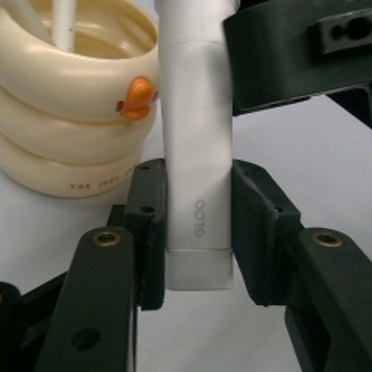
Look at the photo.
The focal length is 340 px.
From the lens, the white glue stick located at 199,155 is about 0.090 metres away.
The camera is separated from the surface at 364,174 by 0.368 metres.
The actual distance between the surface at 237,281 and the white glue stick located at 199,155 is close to 0.155 metres.
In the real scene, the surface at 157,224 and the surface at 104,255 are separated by 0.015 metres, point to point.
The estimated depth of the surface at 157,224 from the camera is 0.073 metres.
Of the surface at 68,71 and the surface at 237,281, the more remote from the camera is the surface at 237,281.
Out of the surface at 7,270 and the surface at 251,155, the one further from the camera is the surface at 251,155.
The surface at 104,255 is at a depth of 0.063 metres.
